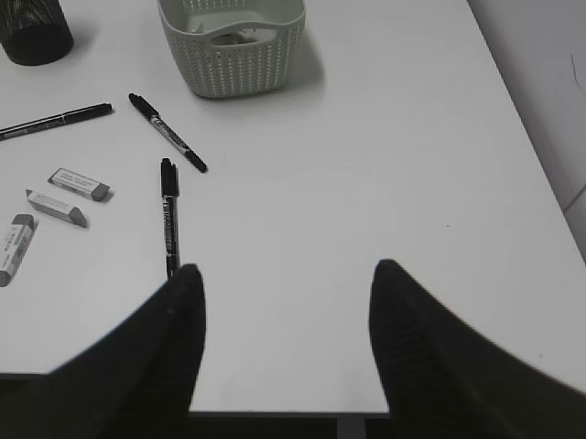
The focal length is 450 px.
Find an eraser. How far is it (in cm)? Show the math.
Position in the image: (79, 183)
Edge pixels: (52, 174), (110, 196)
Apparent size = √((110 - 52)² + (196 - 174)²) = 62 px
Real size ≈ 5.8 cm
Distance from the camera = focal length × real size / apparent size = 450 × 5.8 / 62 = 42.1 cm
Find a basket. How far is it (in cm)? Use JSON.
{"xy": [276, 55], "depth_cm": 47.5}
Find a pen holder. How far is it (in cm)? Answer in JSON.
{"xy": [36, 31], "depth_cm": 51.8}
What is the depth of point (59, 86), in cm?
52.0
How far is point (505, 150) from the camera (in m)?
0.480
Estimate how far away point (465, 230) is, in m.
0.416
